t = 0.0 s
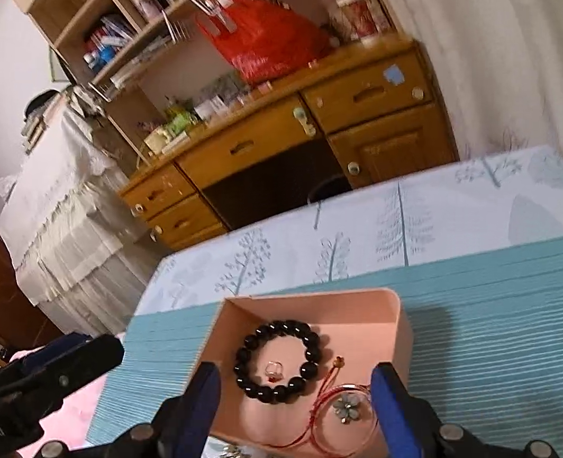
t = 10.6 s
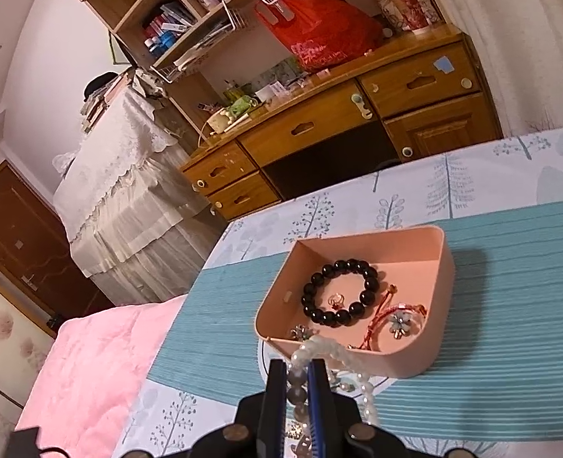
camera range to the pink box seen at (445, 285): 23.7cm
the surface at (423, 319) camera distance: 24.3cm
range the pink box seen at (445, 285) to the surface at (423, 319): 3.5cm
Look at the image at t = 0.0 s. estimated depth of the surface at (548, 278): 19.2cm
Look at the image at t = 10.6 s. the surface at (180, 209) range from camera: 143.8cm
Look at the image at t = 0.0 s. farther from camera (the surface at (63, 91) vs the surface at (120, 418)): the surface at (63, 91)
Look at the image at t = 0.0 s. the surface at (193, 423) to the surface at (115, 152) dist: 149.4cm
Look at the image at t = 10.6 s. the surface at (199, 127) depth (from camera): 147.8cm
